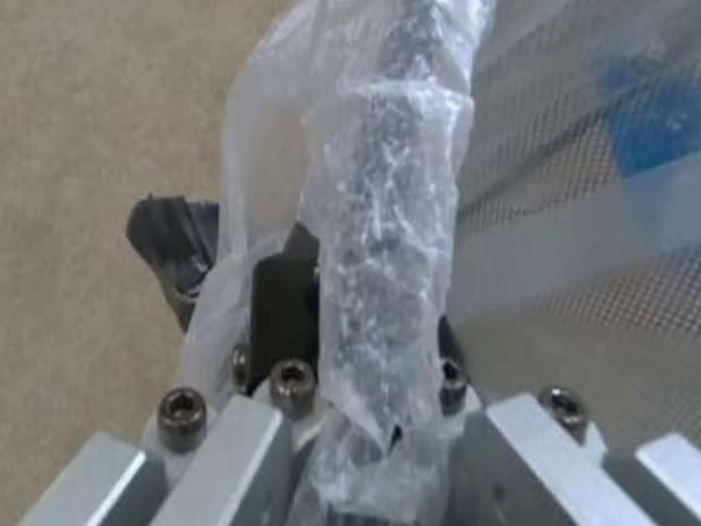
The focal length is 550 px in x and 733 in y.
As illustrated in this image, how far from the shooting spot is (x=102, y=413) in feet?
1.43

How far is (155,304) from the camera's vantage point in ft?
1.62

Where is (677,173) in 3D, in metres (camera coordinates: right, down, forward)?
(0.122, -0.025, 0.222)

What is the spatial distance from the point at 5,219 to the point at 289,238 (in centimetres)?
45.1

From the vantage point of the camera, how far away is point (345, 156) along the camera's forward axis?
0.307 ft

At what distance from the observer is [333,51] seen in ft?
0.34

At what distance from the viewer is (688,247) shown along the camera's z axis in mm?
224

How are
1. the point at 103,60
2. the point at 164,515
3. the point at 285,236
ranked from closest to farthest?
the point at 164,515 < the point at 285,236 < the point at 103,60

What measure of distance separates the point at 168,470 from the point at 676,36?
0.19m

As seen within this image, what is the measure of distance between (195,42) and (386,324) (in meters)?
0.61

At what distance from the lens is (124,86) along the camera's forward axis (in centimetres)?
56.6

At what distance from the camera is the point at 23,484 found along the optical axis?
0.39m

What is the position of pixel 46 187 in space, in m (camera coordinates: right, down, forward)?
(-0.286, -0.053, 0.486)

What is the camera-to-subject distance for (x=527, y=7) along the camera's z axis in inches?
6.53

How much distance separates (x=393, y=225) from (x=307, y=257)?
0.094 ft

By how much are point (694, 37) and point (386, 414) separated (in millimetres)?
171

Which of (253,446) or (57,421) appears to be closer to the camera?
(253,446)

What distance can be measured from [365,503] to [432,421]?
0.051 feet

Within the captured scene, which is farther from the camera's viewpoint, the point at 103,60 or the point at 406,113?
the point at 103,60

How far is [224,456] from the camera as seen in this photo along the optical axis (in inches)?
3.11

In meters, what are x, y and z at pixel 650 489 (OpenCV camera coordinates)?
(0.042, 0.024, 0.083)

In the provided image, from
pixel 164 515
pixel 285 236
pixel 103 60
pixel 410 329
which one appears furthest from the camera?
pixel 103 60

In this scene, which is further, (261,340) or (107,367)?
(107,367)
